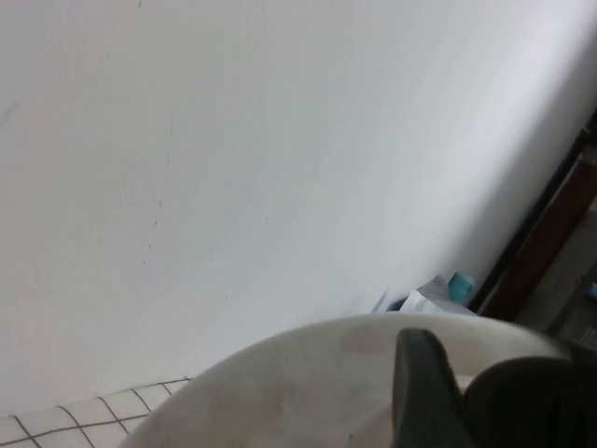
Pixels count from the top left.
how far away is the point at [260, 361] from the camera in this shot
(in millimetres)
156 mm
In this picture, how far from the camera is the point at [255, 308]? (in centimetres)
71.2 cm
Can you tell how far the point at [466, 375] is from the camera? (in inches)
5.8 in
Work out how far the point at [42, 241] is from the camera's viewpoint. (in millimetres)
388 mm
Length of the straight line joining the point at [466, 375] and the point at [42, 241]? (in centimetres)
32.6 cm
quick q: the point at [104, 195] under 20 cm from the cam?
no
